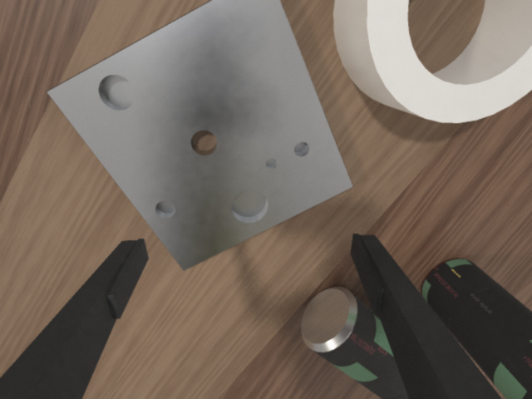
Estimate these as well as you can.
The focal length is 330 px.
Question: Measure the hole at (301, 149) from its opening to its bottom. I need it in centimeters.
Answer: around 1.0 centimetres

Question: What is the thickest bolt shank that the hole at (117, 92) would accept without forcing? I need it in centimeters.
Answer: around 1.9 centimetres

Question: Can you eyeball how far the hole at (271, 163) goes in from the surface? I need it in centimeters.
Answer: around 0.6 centimetres

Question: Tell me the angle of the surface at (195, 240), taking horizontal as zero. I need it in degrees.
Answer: around 0°

